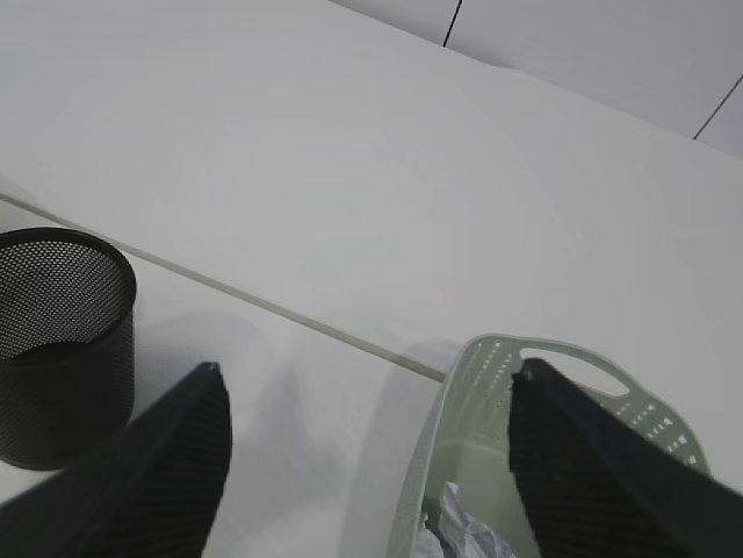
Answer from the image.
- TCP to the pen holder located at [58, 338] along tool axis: 20.4 cm
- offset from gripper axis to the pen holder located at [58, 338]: left: 18.6 cm, down: 11.7 cm
